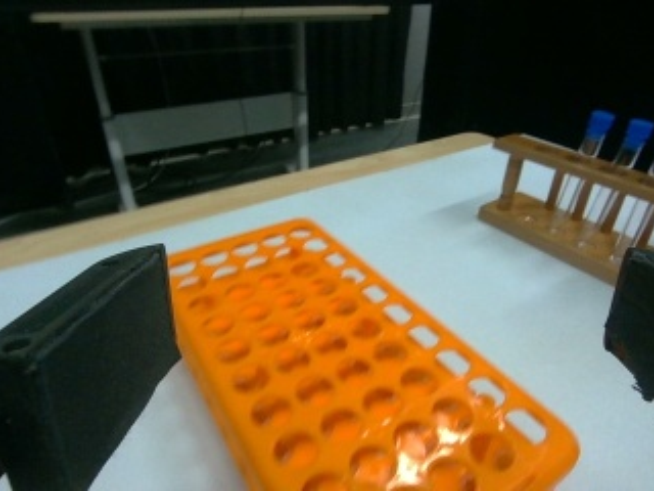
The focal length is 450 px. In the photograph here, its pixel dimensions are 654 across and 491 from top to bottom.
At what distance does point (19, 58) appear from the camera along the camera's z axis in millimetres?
1324

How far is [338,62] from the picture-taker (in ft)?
7.932

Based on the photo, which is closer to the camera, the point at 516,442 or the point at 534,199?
the point at 516,442

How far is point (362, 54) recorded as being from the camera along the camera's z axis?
8.147 ft

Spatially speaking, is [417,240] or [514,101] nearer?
[417,240]

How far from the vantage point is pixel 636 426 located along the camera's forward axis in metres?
0.244

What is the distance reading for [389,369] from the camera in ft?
0.718

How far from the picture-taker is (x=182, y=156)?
7.412ft

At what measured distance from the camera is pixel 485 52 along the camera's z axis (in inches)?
52.93

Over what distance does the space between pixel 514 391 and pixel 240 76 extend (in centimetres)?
215.6

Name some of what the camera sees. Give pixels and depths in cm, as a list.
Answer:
- orange rack (354, 359): 22.5 cm

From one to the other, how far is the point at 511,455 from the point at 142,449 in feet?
0.604

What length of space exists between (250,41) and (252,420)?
2133mm

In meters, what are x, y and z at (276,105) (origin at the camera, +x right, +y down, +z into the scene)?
(-0.211, -0.597, 1.904)

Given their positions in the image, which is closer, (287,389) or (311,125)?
(287,389)

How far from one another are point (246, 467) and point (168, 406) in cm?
9.4

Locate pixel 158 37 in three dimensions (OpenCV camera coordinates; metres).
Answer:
(-0.669, -0.827, 1.793)

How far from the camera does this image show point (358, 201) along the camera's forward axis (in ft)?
1.603
